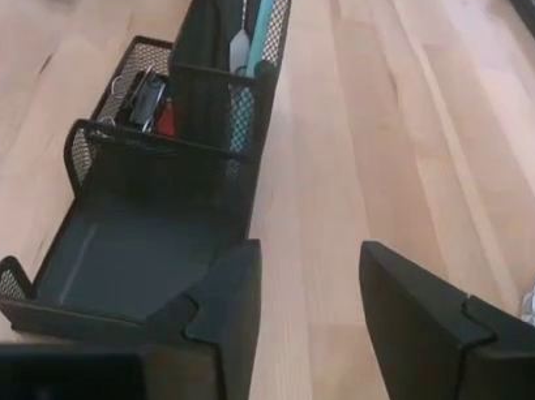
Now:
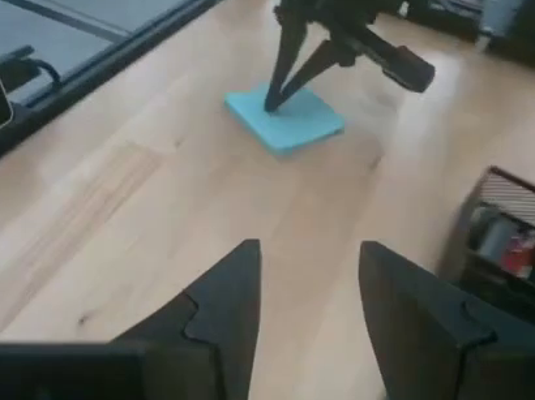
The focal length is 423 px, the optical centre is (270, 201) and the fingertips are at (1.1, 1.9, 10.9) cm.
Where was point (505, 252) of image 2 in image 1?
[155, 115]
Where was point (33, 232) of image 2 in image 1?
out of view
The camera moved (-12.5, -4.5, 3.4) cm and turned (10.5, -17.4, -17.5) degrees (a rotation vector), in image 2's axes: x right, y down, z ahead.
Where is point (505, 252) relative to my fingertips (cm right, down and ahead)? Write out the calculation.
Same point in image 1: (155, 115)
Lens distortion: small
With the camera's turn undone = (155, 115) rotated by (-10.5, 17.4, 17.5) degrees = (304, 184)
Disparity in x = 304 - 505 = -201 px
Pixels from centre = 304 - 270 = 34 px
Depth = (focal length × move right - pixels from centre × move ahead) / disparity = (423 × (-12.5) - 34 × 3.4) / (-201) = (-5287.5 - 115.6) / (-201) = -5403.1 / (-201) = 26.9 cm
Right of the camera ≈ 15.1 cm
Down from the camera ≈ 3.3 cm
From the fingertips = (right, down, depth) - fingertips = (15.1, 3.3, 26.9) - (1.1, 1.9, 10.9) = (14.0, 1.4, 16.0) cm
Is that point where the fingertips would close? no
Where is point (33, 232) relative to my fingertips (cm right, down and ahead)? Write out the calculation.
Same point in image 1: out of view, so can't triangulate
Depth ≈ 24.3 cm
Right of the camera ≈ -13.8 cm
Down from the camera ≈ 1.8 cm
From the fingertips = (right, down, depth) - fingertips = (-13.8, 1.8, 24.3) - (1.1, 1.9, 10.9) = (-14.9, -0.1, 13.4) cm
Is that point where the fingertips would close? no
